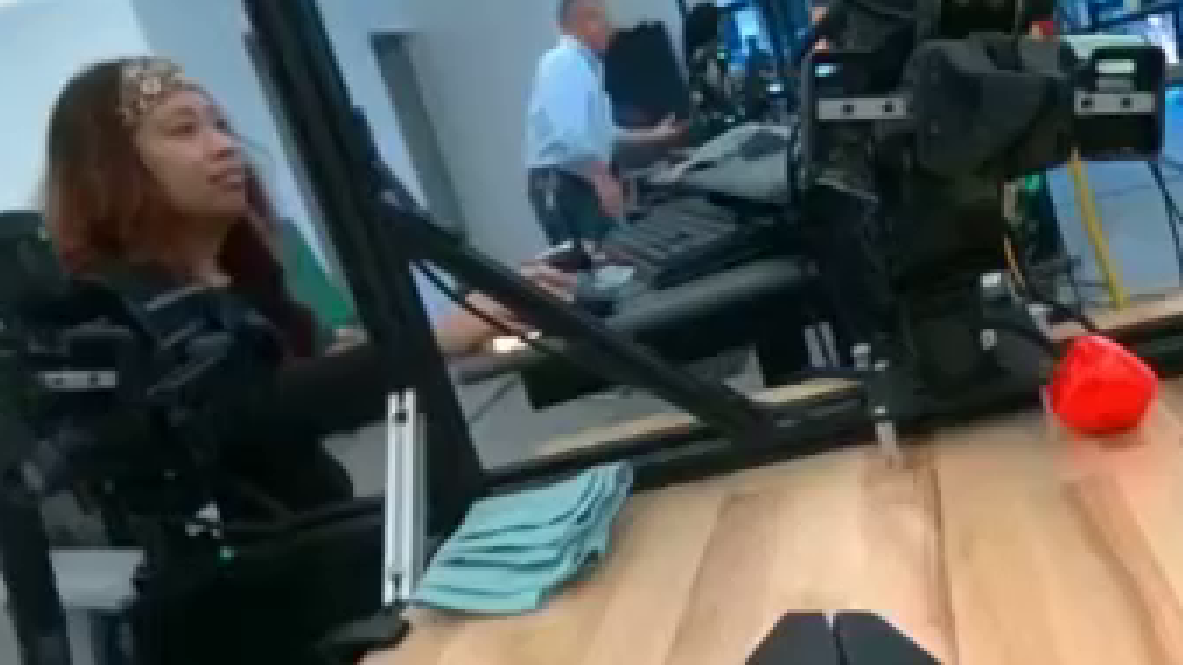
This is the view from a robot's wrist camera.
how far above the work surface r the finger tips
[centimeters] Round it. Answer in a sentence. To bring its tips level with the work surface, the hand must descend 20 cm.
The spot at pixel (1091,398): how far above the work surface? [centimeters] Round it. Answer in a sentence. The spot at pixel (1091,398) is 2 cm above the work surface.
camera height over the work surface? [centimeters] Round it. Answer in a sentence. The camera is 25 cm above the work surface.
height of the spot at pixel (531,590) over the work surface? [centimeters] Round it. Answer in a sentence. Relative to the work surface, the height of the spot at pixel (531,590) is 0 cm.
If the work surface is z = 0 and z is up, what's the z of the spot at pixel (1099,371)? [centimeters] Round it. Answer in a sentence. Measured up from the work surface, the spot at pixel (1099,371) is at 4 cm.
